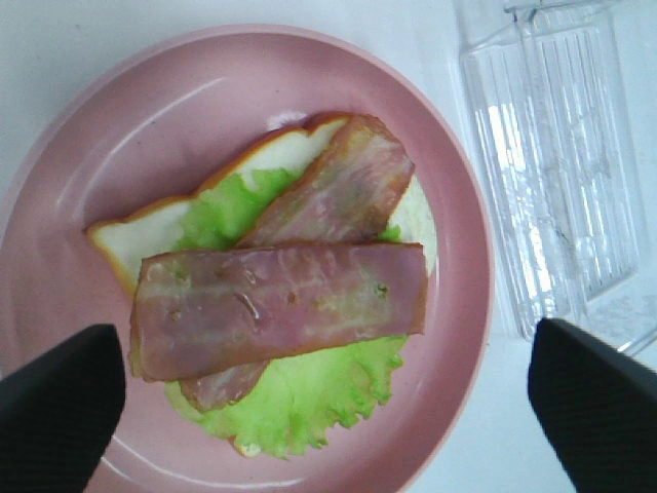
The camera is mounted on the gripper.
**Is the pixel column number of the bacon located at 213,312 higher than that of the image's centre column?**
no

**If fog creeps into the image from the top edge, which of the bacon located at 213,312 or the lettuce located at 309,392 is swallowed first?**
the bacon

**With y measured upward from the image's bottom edge, which of the lettuce located at 309,392 or the bacon located at 213,312 comes first when sorting by y descending?**
the bacon

**Which side edge of the image, left or right, would the bacon located at 213,312 reach if pushed sideways along the longest route out?**
right

